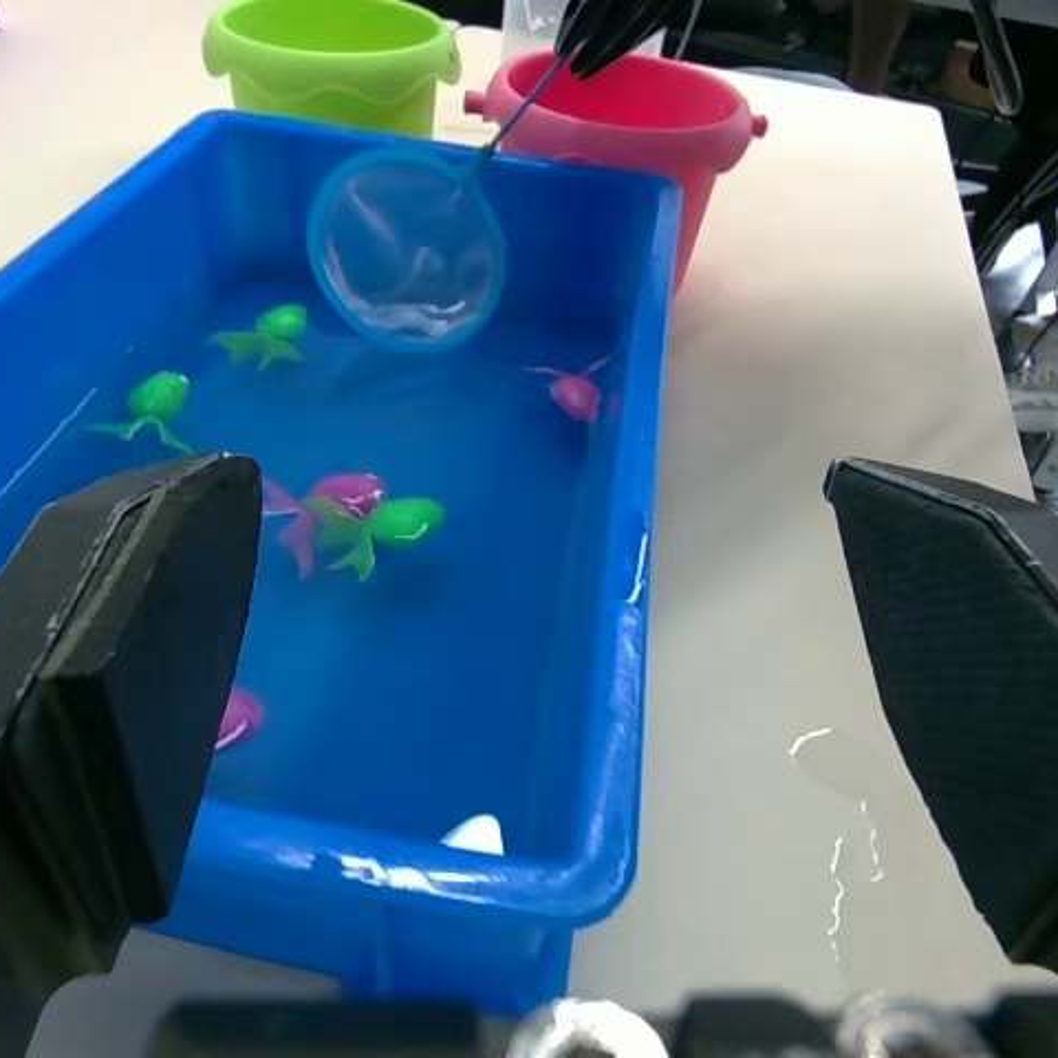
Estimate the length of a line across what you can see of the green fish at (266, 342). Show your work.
True size: about 3.0 cm
Edge pixels: (230, 359), (305, 325)
Apparent size = sqrt((305 - 230)^2 + (359 - 325)^2) = 82 px
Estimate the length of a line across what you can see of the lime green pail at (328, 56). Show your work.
True size: about 10.7 cm
Edge pixels: (206, 38), (457, 75)
Apparent size = sqrt((457 - 206)^2 + (75 - 38)^2) = 254 px
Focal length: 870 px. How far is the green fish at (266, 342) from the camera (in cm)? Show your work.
Depth = focal length * true size / apparent size = 870 * 3.0 / 82 = 31.8 cm
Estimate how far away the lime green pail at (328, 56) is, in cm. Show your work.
Depth = focal length * true size / apparent size = 870 * 10.7 / 254 = 36.6 cm
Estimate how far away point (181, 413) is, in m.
0.289
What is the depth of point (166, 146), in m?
0.304
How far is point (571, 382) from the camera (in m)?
0.307
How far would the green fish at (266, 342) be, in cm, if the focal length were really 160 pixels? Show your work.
Depth = focal length * true size / apparent size = 160 * 3.0 / 82 = 5.9 cm
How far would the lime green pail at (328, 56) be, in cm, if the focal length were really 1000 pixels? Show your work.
Depth = focal length * true size / apparent size = 1000 * 10.7 / 254 = 42.1 cm
